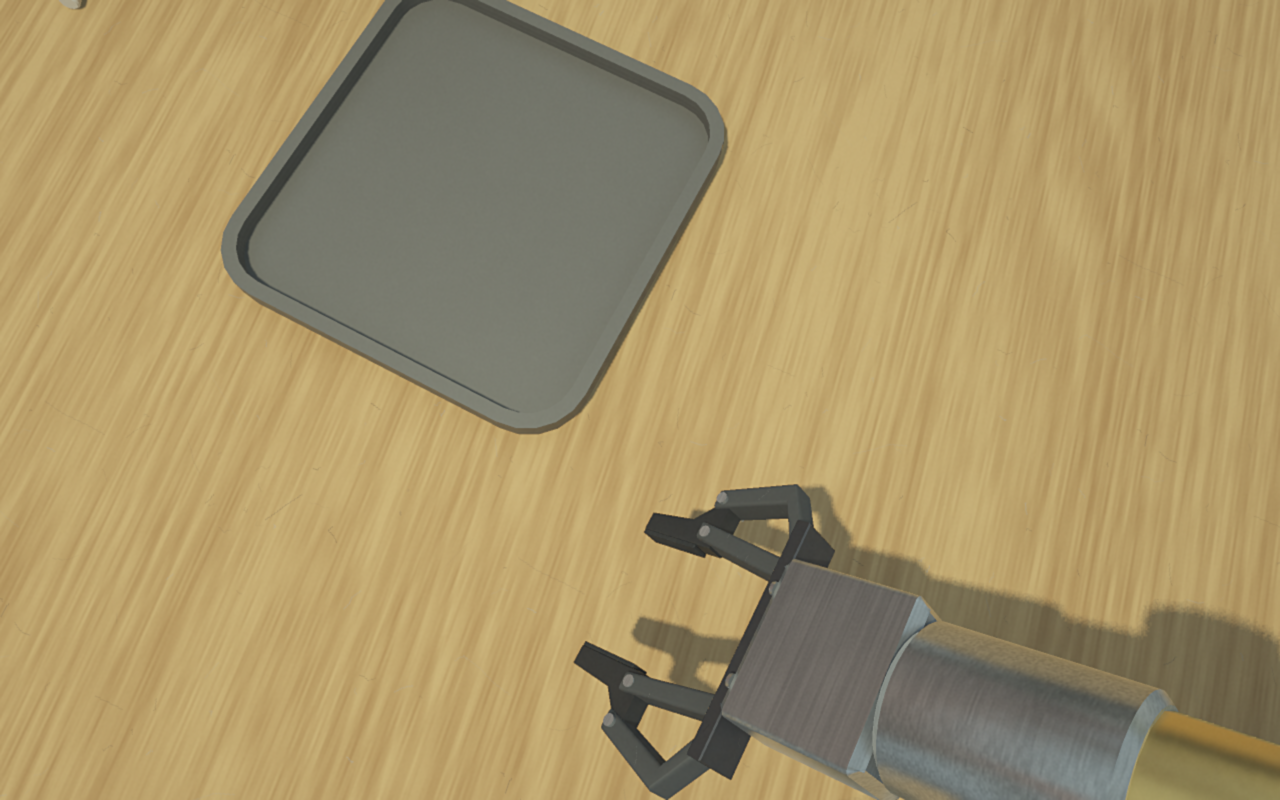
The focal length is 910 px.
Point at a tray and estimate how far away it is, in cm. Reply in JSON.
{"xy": [478, 205], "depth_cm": 49.9}
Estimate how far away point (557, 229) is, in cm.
49.6
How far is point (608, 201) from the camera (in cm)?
50.1
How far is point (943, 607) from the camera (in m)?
0.45
